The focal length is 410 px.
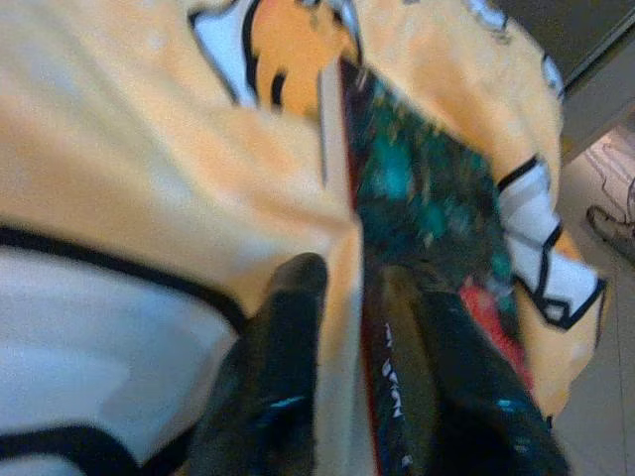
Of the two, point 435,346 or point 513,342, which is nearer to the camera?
point 435,346

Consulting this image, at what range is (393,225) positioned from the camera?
0.486 feet

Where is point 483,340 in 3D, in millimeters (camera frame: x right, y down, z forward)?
(28, 18, 68)

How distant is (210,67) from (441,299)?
0.15 meters

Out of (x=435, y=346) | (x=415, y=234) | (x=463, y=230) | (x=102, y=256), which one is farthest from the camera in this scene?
(x=463, y=230)

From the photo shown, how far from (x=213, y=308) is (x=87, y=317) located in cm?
2.7

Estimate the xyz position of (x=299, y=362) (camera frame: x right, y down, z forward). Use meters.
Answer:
(-0.004, 0.020, 0.063)

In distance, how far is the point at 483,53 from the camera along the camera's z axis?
45.0 cm

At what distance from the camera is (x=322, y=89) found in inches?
6.20

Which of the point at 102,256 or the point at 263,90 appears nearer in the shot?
the point at 102,256

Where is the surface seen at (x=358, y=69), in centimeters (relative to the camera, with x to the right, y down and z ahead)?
(1.6, -7.1, 16.9)

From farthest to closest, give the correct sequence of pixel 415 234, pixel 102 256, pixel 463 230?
pixel 463 230 > pixel 415 234 > pixel 102 256

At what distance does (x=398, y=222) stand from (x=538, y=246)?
13.1 cm

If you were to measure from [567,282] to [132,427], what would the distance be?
0.767 feet

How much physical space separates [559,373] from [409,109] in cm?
16.9

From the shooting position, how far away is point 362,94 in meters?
0.16

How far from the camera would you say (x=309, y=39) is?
0.764 ft

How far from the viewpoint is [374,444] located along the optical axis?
0.11m

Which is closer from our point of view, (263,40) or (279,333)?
(279,333)

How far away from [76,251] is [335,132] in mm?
97

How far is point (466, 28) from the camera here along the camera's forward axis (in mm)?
449

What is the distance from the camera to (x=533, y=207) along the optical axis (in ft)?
0.85

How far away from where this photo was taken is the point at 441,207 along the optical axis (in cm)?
17.8
